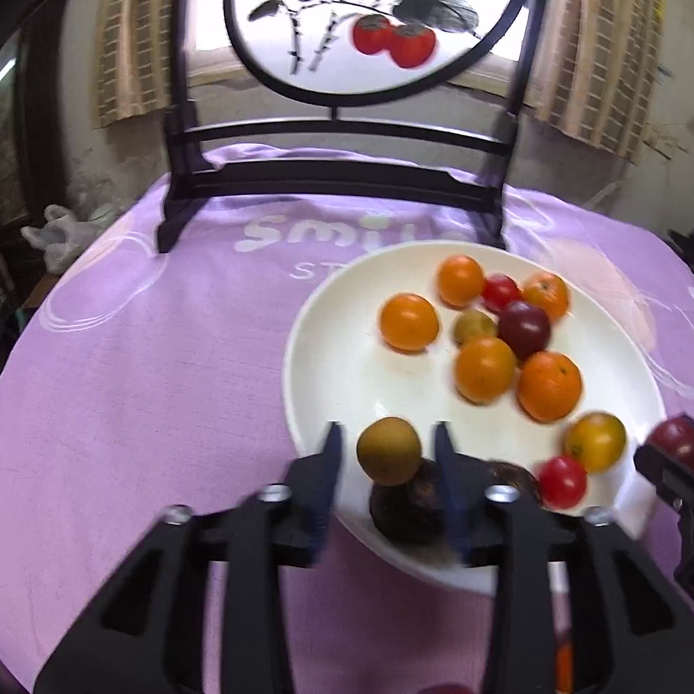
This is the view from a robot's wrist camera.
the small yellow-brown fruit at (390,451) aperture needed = 2.2cm
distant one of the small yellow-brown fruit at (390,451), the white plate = The white plate
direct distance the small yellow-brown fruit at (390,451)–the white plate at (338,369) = 9.9cm
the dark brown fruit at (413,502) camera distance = 12.3cm
